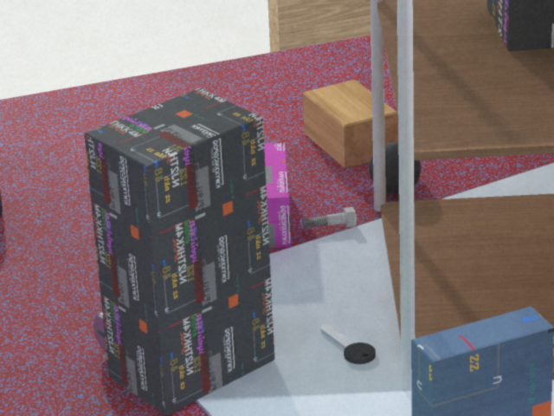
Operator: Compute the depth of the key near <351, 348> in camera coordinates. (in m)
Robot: 1.22 metres
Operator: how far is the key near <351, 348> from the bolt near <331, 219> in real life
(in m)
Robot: 0.17 metres
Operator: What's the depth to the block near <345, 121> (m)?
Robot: 1.45 metres
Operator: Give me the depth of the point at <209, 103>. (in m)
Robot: 1.15 metres
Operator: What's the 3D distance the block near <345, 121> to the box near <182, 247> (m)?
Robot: 0.35 metres
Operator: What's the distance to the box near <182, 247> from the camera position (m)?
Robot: 1.13 metres
